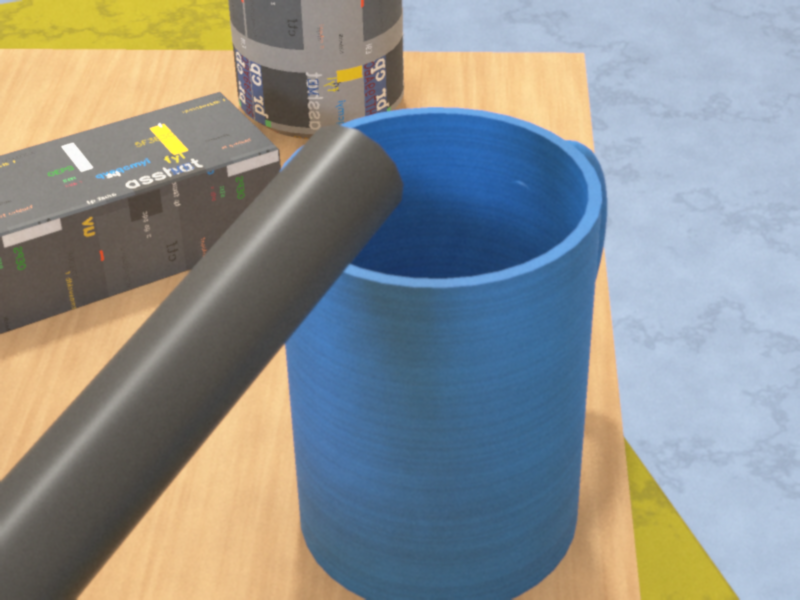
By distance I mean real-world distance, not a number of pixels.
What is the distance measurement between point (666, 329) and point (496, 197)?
4.327 ft

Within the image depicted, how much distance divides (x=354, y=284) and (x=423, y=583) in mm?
91

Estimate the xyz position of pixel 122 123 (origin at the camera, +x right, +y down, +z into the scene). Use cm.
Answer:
(-9.5, -6.0, 49.7)

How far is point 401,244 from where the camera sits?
0.388 meters

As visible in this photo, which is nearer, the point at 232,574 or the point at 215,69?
the point at 232,574

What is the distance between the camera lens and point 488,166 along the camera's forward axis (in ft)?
1.218

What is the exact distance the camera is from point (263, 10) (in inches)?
20.60

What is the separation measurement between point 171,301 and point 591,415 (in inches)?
7.96

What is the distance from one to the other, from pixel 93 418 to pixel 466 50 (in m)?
2.022

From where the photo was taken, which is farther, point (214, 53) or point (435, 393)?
point (214, 53)

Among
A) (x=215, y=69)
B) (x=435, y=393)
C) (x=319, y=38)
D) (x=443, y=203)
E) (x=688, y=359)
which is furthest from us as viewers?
(x=688, y=359)

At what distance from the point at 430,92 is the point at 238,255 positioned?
0.337 m

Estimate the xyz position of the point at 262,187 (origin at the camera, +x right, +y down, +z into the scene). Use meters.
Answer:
(-0.046, -0.038, 0.488)

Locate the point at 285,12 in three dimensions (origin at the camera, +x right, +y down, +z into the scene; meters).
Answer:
(-0.041, -0.103, 0.520)

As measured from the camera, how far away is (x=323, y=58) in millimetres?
530

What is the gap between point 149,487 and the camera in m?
0.238

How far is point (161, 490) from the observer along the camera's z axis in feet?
0.795

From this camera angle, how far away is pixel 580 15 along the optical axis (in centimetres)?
229.9

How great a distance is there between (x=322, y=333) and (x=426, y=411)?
29 mm

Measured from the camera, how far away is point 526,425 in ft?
1.110

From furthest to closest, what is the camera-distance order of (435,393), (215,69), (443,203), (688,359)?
(688,359) > (215,69) > (443,203) > (435,393)

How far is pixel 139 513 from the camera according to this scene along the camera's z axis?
238 millimetres

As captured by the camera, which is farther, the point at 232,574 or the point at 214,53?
the point at 214,53
